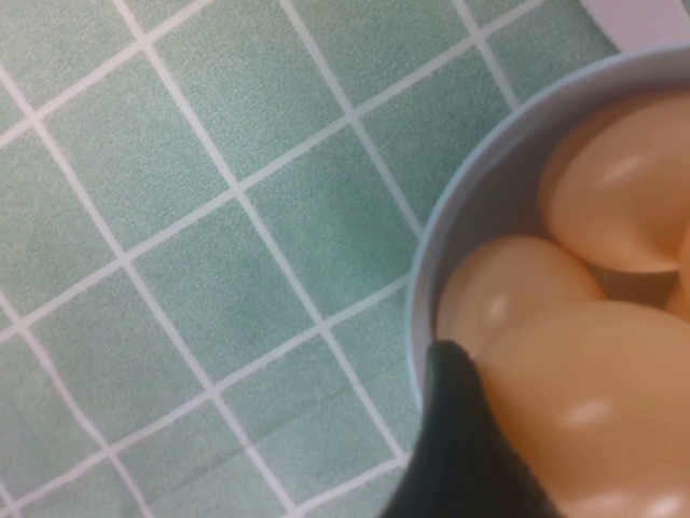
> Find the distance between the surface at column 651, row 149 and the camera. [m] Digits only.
0.139
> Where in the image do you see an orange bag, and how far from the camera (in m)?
Not in frame.
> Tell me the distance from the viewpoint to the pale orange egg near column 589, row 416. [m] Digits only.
0.099
